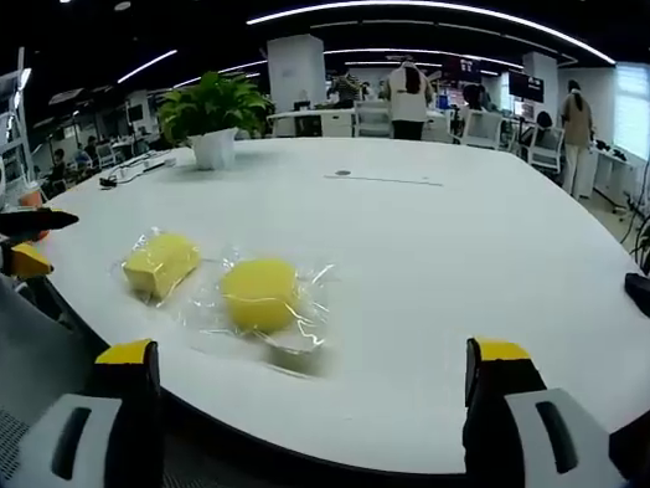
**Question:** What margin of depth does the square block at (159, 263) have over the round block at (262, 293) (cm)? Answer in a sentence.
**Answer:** The square block at (159, 263) is farther by 3.6 centimeters.

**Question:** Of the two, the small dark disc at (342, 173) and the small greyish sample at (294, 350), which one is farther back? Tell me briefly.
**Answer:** the small dark disc

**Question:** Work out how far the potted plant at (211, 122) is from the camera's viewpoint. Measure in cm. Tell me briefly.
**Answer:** Approximately 68.4 centimeters.

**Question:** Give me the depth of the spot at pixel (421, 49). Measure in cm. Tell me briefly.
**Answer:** Roughly 460.5 centimeters from the viewpoint.

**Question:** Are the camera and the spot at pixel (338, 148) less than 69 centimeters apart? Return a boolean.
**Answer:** False

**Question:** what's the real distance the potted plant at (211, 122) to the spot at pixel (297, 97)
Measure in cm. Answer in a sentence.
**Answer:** My estimate is 519.8 centimeters.

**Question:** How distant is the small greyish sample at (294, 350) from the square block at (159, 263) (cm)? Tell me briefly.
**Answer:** ~18.8 centimeters

